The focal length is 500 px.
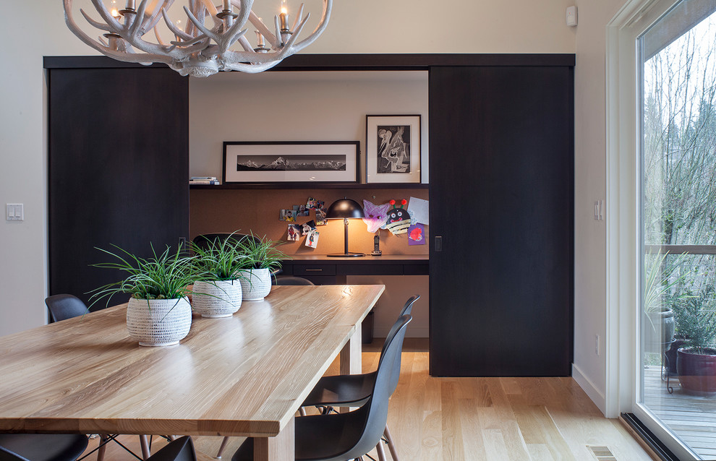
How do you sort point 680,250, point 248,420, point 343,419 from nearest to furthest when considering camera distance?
point 248,420
point 343,419
point 680,250

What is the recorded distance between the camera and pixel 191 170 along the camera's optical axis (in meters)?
5.08

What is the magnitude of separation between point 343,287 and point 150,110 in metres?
2.04

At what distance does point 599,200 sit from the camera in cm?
300

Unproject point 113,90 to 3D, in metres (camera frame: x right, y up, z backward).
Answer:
(-1.79, 1.02, -3.66)

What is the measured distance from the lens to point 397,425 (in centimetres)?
273

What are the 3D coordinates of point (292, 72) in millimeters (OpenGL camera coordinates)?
(-605, 1460, -4617)

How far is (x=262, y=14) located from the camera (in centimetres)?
368

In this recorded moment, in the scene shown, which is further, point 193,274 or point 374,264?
point 374,264

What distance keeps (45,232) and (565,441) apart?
144 inches

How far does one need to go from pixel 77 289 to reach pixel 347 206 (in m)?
2.29

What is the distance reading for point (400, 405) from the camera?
304 centimetres

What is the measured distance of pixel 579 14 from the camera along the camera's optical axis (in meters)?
3.42

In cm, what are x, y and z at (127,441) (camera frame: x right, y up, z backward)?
(-115, -106, -250)

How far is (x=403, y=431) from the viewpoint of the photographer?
2.64 metres

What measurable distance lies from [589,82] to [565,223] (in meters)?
0.96

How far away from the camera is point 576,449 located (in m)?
2.42

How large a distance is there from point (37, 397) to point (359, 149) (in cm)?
413

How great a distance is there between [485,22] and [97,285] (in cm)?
342

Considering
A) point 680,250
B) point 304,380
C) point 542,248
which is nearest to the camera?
point 304,380

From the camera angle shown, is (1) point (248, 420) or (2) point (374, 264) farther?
(2) point (374, 264)

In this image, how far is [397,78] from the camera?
4.83 meters

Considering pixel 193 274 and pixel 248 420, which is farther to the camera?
pixel 193 274
